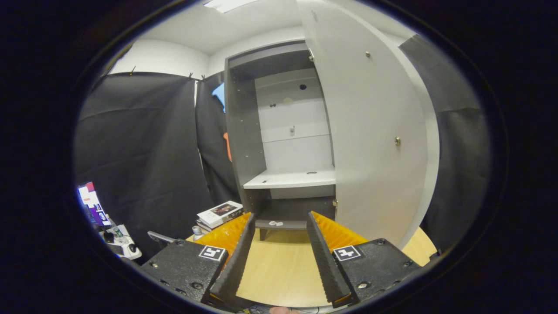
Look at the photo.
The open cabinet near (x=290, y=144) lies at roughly 0.724m from the camera.
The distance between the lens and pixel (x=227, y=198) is 1.142m.
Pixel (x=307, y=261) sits 0.375m from the camera.
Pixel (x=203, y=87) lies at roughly 1.109m from the camera.
